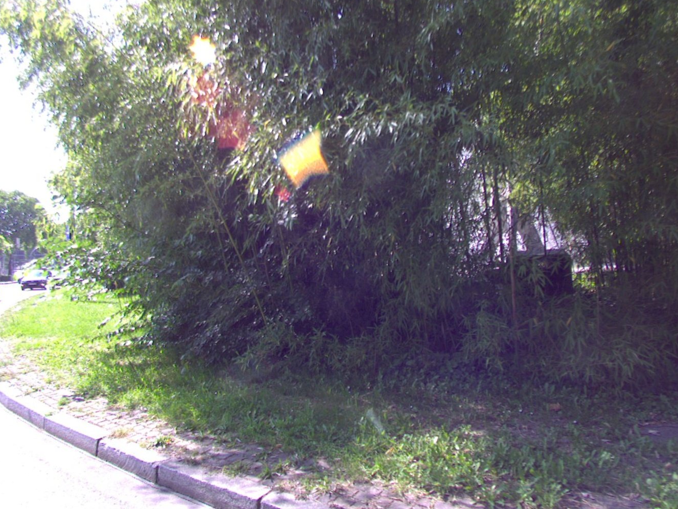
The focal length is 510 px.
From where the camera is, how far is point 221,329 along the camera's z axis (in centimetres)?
711

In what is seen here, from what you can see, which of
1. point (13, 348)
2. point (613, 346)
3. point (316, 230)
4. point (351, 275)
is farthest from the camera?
point (13, 348)

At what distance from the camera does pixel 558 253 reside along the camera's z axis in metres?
4.89

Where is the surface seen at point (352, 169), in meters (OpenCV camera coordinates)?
(0.12, -0.74, 4.56)

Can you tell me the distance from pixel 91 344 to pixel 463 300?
6.53 meters

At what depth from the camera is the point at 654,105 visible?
456cm

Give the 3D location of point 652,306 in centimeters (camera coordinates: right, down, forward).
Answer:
(297, 48, 486)

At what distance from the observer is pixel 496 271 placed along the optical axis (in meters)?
4.96

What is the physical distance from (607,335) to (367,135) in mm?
2543

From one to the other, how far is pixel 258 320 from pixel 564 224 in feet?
12.8

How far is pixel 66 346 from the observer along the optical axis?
26.8 ft

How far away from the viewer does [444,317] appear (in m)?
5.77

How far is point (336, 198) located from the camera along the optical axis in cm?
464

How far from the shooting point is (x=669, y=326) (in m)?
4.73

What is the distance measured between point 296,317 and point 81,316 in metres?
8.75

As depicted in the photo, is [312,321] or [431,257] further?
[312,321]

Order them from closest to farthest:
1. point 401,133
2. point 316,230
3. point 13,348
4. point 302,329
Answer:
point 401,133 → point 316,230 → point 302,329 → point 13,348

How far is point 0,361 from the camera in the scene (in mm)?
7196

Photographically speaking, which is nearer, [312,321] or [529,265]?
[529,265]

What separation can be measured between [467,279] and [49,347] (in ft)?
23.0

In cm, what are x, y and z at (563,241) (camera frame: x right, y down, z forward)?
(222, -13, 507)

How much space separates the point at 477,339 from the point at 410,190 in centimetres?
227

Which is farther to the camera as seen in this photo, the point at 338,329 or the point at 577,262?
the point at 338,329
